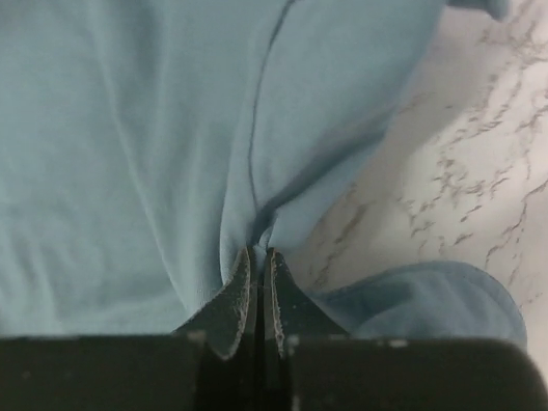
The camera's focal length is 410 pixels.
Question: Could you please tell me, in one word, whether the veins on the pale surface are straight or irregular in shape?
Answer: Irregular

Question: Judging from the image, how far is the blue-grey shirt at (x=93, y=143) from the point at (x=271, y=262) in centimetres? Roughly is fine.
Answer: 17

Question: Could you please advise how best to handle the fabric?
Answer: Pinch a fold and lift gently.

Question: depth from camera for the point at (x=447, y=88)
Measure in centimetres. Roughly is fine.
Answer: 21

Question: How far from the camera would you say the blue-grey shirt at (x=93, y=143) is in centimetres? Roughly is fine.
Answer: 25

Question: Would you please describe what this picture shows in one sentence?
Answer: A dark two-fingered gripper is at a bunched-up piece of blue-grey fabric, which lies on a white surface with grey-brown marble veining.

